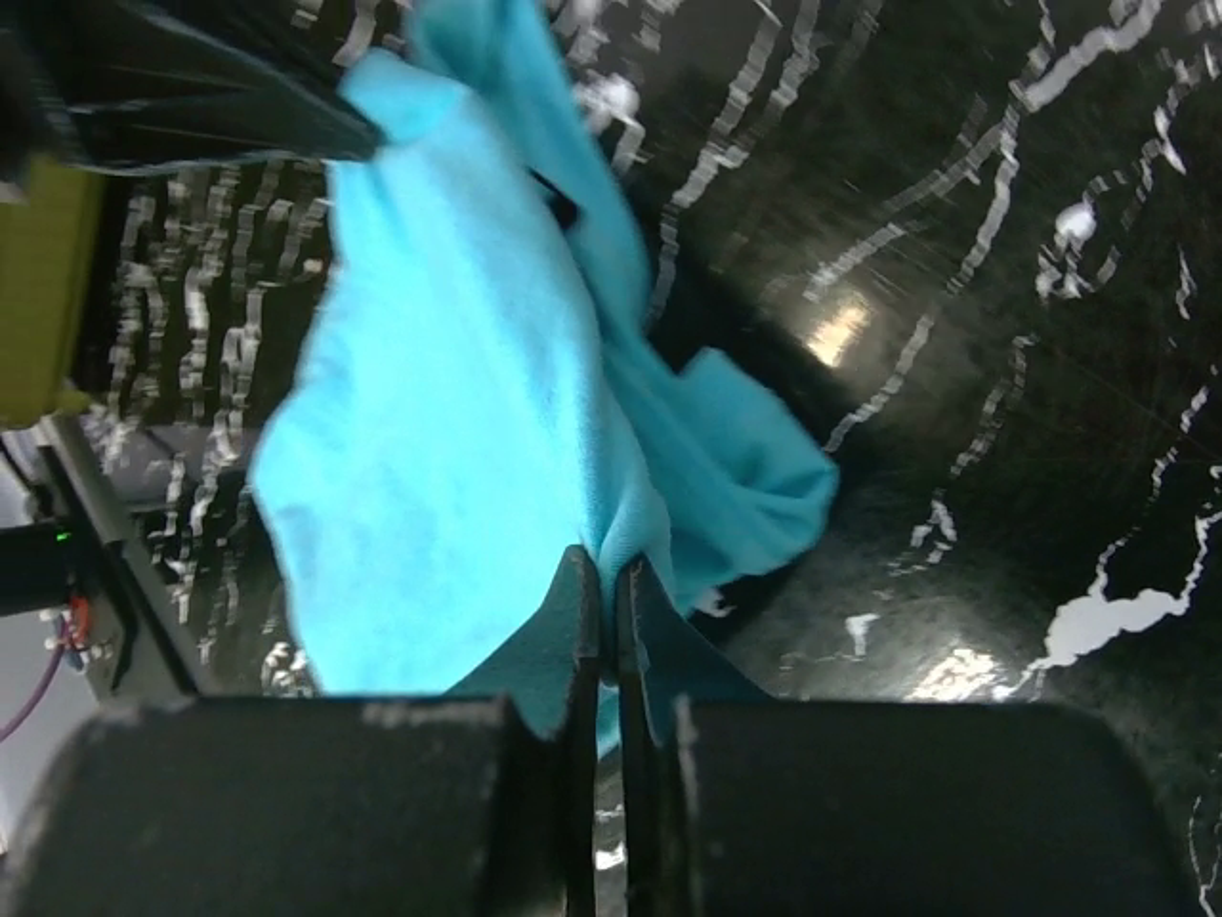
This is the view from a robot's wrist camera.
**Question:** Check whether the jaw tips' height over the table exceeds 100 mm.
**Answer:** No

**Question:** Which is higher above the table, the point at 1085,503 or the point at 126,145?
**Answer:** The point at 126,145

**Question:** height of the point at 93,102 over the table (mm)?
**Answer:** About 111 mm

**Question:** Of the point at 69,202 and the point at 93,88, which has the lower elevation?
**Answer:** The point at 69,202

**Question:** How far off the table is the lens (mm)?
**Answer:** About 185 mm

